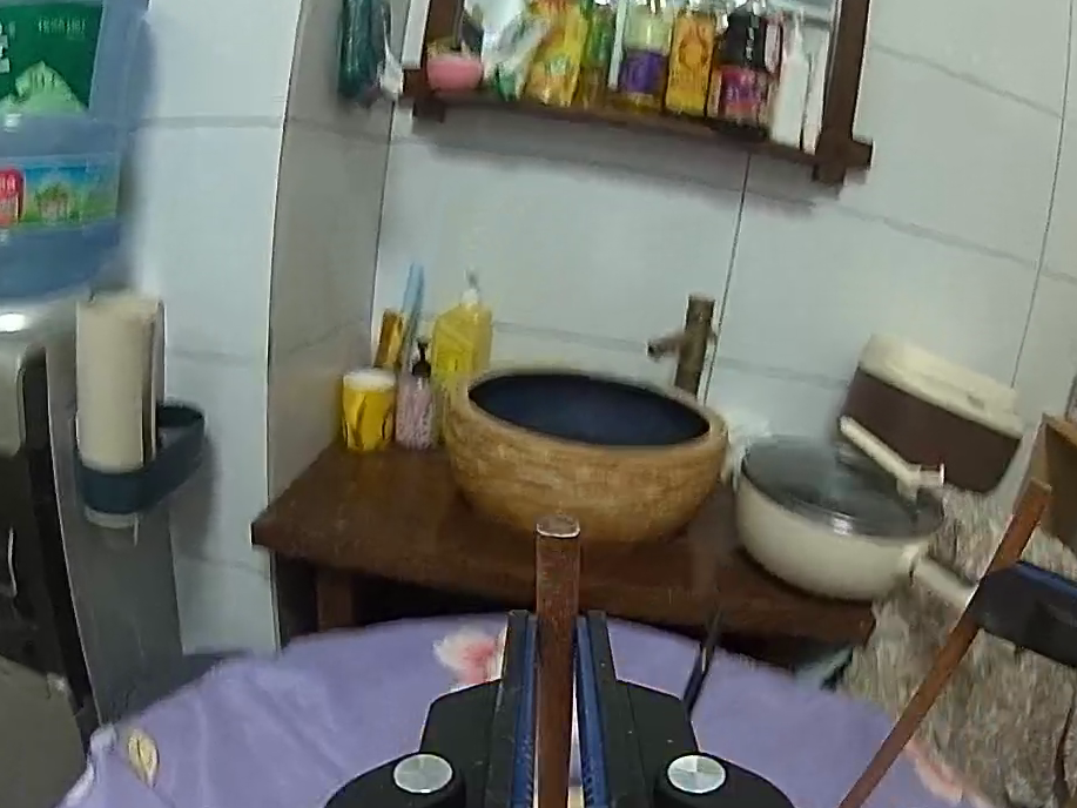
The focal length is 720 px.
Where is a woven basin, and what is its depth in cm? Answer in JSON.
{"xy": [586, 452], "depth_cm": 81.8}
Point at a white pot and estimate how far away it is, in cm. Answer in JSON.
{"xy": [834, 516], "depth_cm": 79.3}
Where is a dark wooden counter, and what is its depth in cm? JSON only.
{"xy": [377, 510], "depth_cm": 92.5}
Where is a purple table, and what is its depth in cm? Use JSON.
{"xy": [271, 745], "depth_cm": 50.3}
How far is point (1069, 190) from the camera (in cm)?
103.3
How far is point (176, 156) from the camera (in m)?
0.754
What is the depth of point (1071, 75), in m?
0.953
